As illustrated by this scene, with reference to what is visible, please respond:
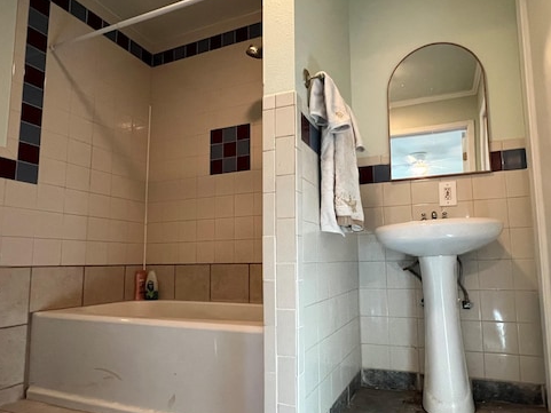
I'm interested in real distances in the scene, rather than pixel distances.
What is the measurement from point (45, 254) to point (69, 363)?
0.65m

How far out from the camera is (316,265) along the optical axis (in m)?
1.29

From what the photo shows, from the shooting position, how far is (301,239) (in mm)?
1161

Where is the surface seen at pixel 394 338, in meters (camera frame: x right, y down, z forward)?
(0.65, 0.71, 1.74)

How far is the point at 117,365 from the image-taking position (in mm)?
1576

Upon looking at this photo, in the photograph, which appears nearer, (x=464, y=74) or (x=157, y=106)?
(x=464, y=74)

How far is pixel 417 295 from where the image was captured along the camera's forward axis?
1722 millimetres

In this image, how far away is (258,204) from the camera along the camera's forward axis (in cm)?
234

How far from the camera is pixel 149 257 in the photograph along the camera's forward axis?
2657mm

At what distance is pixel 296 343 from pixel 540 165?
1.33m

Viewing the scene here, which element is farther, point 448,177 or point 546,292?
point 448,177

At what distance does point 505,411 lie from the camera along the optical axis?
1.39 metres

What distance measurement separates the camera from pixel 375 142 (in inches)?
75.6

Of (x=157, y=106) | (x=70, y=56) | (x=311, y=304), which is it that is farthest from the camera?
(x=157, y=106)

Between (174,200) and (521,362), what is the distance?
240cm

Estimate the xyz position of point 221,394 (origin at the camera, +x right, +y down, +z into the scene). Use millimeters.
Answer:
(-210, 748, 1326)

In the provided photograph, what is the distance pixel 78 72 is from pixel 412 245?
2.31m

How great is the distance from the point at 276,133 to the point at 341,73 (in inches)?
34.2

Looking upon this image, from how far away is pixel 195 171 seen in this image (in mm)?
2614

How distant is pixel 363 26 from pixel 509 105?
37.1 inches

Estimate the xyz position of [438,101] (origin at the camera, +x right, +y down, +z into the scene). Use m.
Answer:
(0.90, -0.58, 1.82)

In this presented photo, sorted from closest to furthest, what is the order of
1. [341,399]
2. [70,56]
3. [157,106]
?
1. [341,399]
2. [70,56]
3. [157,106]

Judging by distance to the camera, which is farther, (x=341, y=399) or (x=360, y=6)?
(x=360, y=6)
